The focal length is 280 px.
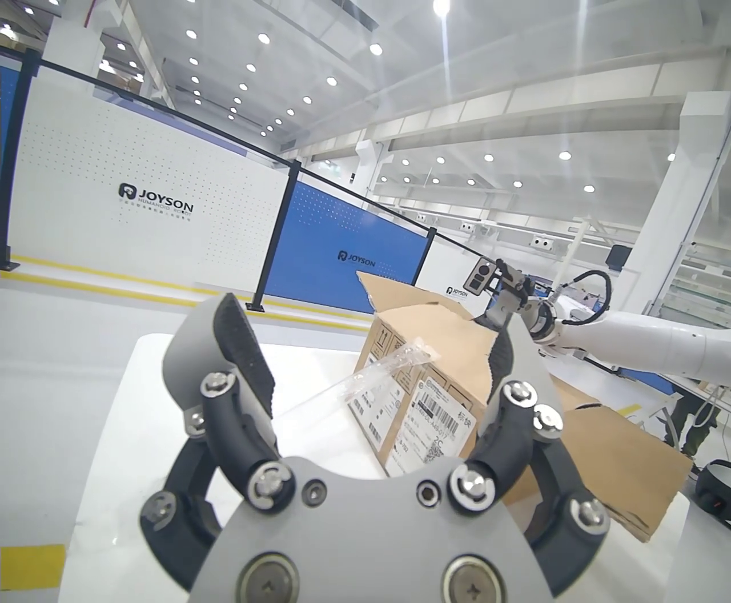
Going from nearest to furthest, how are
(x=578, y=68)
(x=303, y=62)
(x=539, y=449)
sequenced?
(x=539, y=449)
(x=578, y=68)
(x=303, y=62)

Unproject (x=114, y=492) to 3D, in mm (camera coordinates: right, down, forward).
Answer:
(-218, 162, 213)

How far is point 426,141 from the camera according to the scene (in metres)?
6.934

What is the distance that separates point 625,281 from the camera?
168.20 inches

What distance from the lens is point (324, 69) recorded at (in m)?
5.444

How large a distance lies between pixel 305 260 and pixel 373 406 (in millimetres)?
2051

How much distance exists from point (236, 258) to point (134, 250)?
0.628 metres

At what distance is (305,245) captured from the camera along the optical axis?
224.5 centimetres

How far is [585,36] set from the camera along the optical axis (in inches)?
139.60

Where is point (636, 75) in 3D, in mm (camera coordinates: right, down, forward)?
(3986, -3400, 3545)

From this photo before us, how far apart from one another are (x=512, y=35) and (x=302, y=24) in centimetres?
361.1

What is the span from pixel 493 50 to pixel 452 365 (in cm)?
634.7

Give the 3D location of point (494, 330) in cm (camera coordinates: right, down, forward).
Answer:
(18.5, 4.3, 40.8)

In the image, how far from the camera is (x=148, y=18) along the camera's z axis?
4.292m

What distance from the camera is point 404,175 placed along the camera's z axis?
7.838 metres

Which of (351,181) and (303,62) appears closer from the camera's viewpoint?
(303,62)

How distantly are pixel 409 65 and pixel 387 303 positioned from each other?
6716mm

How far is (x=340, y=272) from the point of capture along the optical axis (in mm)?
2481

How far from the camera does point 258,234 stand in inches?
80.01

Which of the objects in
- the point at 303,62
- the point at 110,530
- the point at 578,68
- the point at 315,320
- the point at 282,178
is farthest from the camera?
the point at 303,62

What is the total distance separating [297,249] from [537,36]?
5.174 meters

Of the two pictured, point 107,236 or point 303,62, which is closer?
point 107,236

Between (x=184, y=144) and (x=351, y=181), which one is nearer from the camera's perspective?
(x=184, y=144)
